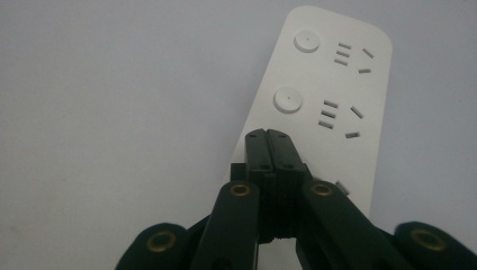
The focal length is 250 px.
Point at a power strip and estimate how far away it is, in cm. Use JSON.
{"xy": [320, 98], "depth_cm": 12.9}
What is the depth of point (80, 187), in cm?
13.4
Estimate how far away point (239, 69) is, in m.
0.172
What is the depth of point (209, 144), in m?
0.150
